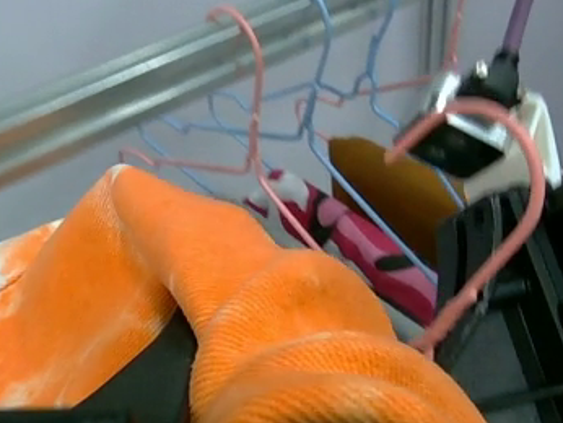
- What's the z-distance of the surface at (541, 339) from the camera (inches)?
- It's 9.9 inches away.
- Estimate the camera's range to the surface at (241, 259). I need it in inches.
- I'd say 4.7 inches.
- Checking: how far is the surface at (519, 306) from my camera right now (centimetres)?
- That's 25.7 centimetres.
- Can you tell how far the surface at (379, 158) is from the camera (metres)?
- The depth is 0.608 metres.
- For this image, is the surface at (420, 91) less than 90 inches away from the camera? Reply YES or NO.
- YES.
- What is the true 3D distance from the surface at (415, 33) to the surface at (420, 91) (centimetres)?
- My estimate is 9.9 centimetres.
